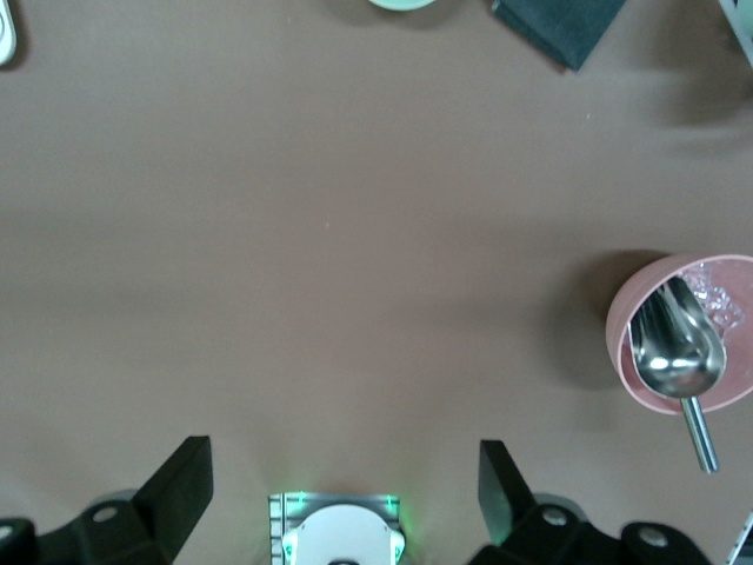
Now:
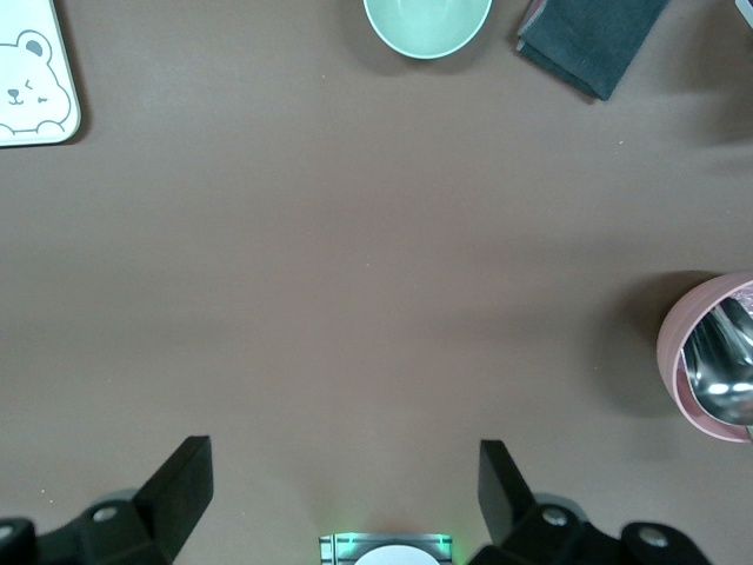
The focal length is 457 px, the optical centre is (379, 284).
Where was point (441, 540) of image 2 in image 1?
[390, 501]
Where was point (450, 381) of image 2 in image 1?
[405, 347]
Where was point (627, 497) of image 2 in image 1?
[568, 464]
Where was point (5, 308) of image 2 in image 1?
out of view
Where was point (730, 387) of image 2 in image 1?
[669, 363]
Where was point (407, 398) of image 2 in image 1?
[362, 362]
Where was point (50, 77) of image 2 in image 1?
out of view
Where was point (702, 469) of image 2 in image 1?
[638, 439]
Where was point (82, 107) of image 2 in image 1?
[18, 30]
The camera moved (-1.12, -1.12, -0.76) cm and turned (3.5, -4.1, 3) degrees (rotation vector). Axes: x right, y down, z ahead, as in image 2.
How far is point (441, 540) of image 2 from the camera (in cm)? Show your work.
In image 1: (390, 501)
Lens distortion: small
Corrected for the turn = (390, 501) rotated by (-3.5, 4.1, -3) degrees = (436, 536)
Disparity in x = 436 − 441 = -5 px, too small to triangulate
Estimated depth ≈ 66.9 cm
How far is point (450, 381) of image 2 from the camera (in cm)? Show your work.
In image 1: (405, 347)
Lens distortion: small
Corrected for the turn = (405, 347) rotated by (-3.5, 4.1, -3) degrees = (443, 374)
Disparity in x = 443 − 450 = -7 px, too small to triangulate
Estimated depth ≈ 58.9 cm
